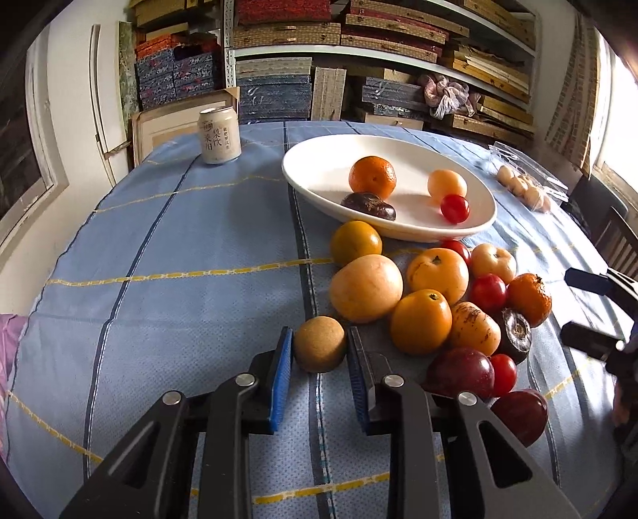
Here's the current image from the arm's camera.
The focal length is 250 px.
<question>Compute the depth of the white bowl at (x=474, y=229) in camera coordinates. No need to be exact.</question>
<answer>approximately 179 mm</answer>
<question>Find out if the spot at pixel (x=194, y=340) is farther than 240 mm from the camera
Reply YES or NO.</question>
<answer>NO</answer>
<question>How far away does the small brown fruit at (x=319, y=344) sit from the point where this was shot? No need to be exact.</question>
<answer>approximately 110 mm</answer>
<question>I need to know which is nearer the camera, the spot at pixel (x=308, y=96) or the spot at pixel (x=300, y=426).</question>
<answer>the spot at pixel (x=300, y=426)</answer>
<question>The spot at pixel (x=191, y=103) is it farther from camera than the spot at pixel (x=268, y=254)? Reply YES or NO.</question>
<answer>YES</answer>
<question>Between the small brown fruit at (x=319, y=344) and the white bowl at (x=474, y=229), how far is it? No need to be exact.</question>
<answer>approximately 165 mm</answer>
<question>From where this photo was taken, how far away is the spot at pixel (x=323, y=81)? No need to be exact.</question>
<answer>approximately 1005 mm</answer>
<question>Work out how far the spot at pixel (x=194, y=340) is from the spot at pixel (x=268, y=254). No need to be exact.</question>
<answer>approximately 91 mm</answer>
